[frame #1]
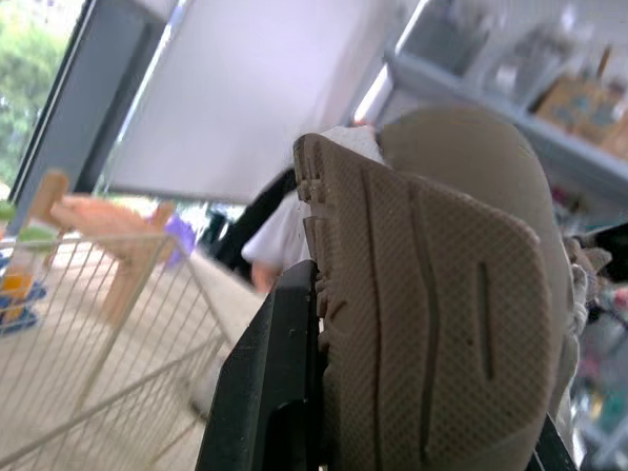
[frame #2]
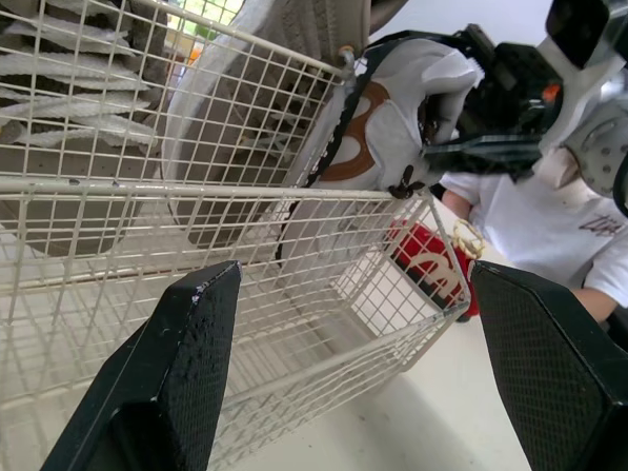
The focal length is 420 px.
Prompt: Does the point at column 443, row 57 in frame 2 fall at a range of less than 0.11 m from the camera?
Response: no

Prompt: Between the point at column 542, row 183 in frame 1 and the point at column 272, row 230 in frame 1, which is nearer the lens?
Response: the point at column 542, row 183 in frame 1

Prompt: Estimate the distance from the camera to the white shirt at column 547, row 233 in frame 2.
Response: ~0.944 m

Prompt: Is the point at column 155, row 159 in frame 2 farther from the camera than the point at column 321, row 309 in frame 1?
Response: yes

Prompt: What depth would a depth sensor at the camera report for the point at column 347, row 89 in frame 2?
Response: ~0.242 m

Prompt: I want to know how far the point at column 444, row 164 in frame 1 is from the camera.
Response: ~0.066 m

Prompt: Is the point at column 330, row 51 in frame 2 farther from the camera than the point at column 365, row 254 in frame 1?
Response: yes

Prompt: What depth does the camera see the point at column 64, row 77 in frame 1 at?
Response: ~0.930 m

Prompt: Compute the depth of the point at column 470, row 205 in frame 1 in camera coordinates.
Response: ~0.057 m

